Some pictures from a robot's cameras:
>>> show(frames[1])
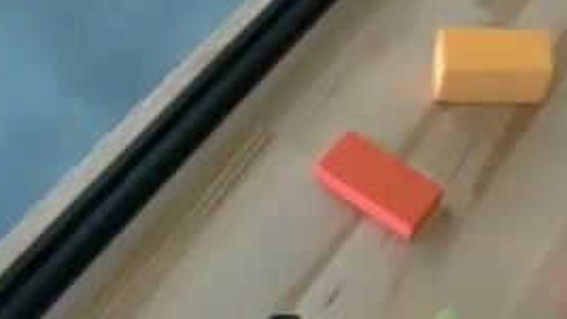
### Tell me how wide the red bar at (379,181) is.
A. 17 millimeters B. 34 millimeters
B

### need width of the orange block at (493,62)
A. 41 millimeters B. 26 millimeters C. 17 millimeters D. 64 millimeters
A

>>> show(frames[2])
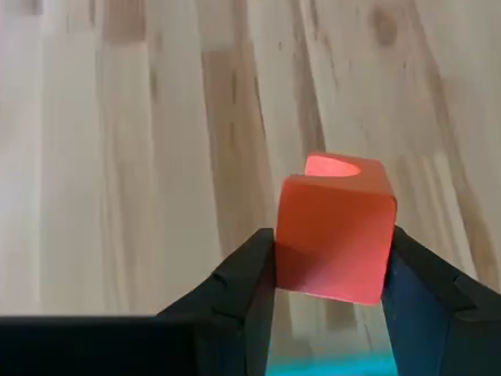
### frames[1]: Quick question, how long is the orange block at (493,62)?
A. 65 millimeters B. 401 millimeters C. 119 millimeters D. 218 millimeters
A

